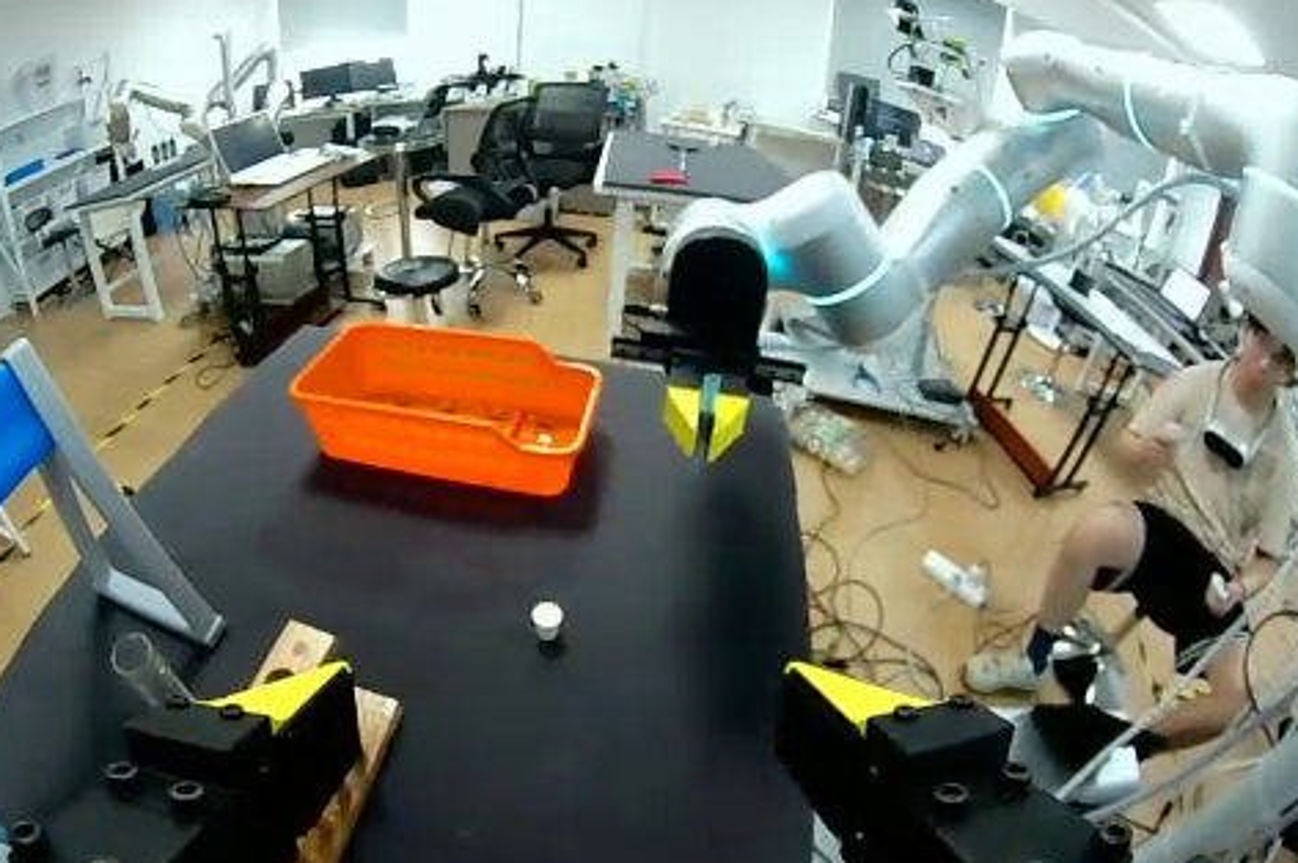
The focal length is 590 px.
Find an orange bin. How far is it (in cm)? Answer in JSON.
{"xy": [405, 416], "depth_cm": 50.8}
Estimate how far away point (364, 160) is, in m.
2.014
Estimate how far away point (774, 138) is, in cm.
406.8
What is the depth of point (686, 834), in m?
0.319
